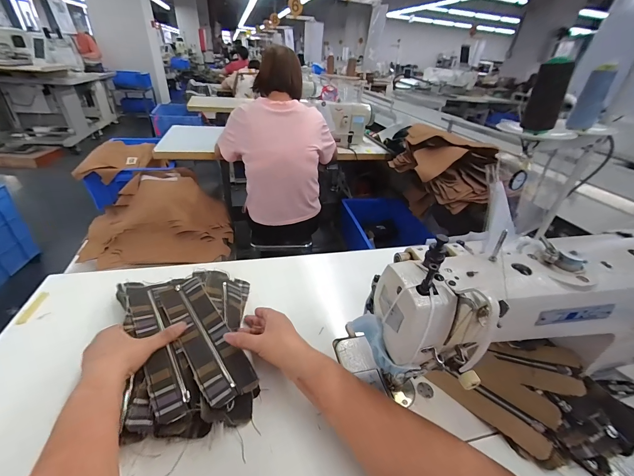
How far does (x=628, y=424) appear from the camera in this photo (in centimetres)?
34.1

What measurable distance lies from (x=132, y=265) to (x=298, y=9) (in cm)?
236.1

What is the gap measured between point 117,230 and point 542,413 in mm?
1310

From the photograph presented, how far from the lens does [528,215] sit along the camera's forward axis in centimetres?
75.3

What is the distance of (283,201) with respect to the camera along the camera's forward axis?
3.777ft

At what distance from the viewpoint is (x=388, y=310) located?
31.8 cm

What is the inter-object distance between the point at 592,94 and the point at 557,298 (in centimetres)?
45.9

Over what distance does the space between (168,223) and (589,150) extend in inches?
50.39

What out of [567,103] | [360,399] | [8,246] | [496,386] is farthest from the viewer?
[8,246]

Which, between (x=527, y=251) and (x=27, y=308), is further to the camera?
(x=27, y=308)

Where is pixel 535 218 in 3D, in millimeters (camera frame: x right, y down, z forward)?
(594, -53, 751)

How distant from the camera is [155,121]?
2.067 metres

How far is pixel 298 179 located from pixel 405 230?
722 millimetres

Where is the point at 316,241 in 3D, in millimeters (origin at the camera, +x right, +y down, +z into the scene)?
(-2, 27, 2126)

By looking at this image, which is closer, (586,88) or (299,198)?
(586,88)

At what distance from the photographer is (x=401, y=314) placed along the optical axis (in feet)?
0.949

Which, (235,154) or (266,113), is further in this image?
(235,154)

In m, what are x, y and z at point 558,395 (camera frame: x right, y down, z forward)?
(0.318, 0.207, 0.363)

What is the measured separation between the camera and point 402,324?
29.0 cm

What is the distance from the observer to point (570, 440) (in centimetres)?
33.9

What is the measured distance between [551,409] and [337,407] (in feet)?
0.926

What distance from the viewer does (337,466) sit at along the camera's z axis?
0.329 m

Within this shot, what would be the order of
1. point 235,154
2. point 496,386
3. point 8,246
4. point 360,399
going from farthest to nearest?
point 8,246 > point 235,154 > point 496,386 > point 360,399
